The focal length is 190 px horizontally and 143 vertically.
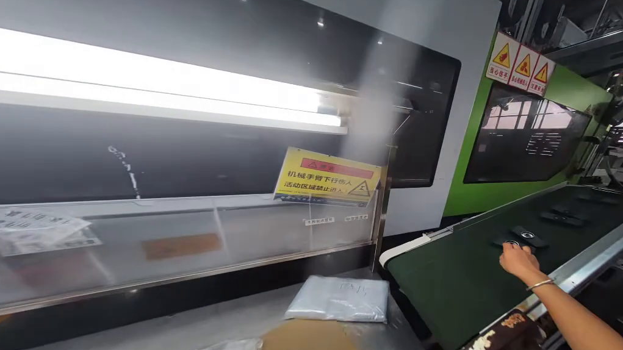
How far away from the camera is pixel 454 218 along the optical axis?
2.542ft

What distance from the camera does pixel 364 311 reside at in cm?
57.4

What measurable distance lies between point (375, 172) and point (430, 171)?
25.5 cm

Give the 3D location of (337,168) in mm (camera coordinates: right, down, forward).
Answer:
(74, -27, 631)

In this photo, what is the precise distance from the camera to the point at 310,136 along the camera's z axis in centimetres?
88.4

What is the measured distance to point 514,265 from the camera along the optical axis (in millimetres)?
260

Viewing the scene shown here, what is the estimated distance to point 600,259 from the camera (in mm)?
239

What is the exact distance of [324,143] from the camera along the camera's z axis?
2.801ft

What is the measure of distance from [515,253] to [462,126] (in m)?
0.616

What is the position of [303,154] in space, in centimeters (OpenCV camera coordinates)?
(-1.7, -7.5, 61.2)

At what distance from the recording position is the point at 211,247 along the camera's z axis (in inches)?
28.32

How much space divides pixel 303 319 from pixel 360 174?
63.9cm

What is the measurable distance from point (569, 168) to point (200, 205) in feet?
6.712

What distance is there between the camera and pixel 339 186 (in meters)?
0.650

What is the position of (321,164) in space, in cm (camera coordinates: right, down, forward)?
(2.8, -4.0, 62.2)

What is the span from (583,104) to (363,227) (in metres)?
1.568

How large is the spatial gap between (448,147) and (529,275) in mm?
602

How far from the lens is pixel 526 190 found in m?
0.718
